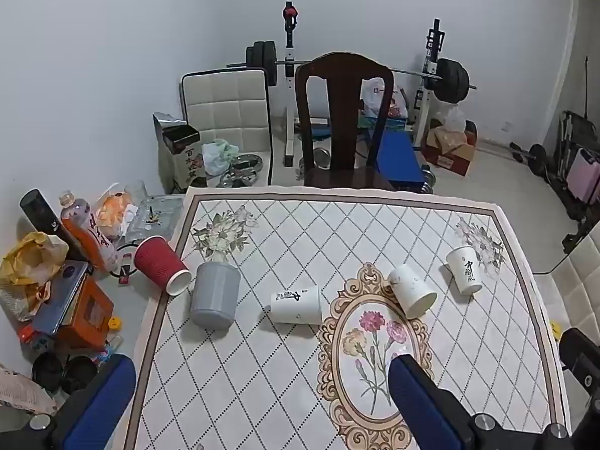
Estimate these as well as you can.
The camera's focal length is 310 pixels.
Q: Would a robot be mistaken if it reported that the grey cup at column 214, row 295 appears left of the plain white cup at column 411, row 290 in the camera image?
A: no
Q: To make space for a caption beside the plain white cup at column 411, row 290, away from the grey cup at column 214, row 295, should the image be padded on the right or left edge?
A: right
